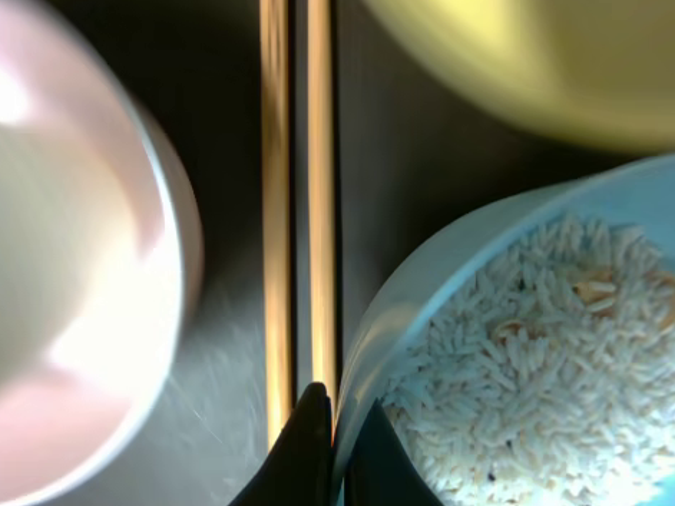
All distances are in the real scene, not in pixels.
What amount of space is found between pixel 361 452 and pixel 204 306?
0.298 ft

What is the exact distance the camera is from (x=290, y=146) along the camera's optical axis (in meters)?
0.141

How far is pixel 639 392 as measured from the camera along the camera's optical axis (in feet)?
0.395

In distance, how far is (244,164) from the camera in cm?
14.2

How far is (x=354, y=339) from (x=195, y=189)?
6.7 cm

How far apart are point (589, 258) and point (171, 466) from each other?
0.145 m

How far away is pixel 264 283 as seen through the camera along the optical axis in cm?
14.6

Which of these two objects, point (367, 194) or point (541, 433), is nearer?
point (541, 433)

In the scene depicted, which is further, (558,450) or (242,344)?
(242,344)

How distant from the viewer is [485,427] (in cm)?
11.9

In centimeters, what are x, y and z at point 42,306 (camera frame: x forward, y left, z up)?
(14.2, 9.2, -1.6)

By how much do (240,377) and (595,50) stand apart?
14.5 centimetres

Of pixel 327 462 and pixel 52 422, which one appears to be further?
pixel 52 422

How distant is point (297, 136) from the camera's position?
0.140 meters

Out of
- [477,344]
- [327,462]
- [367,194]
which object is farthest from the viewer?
[367,194]

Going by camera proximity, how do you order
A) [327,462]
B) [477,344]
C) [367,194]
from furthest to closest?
[367,194] > [477,344] > [327,462]

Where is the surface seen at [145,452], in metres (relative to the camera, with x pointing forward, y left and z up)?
(0.157, 0.065, -0.068)

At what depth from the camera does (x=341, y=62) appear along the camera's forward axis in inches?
5.35

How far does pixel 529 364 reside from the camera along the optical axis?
0.391 feet

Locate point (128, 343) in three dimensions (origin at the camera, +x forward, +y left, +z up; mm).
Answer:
(145, 66, -28)

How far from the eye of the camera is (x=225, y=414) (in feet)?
0.503

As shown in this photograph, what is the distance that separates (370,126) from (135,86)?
73 mm

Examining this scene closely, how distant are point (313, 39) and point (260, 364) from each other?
0.330 feet
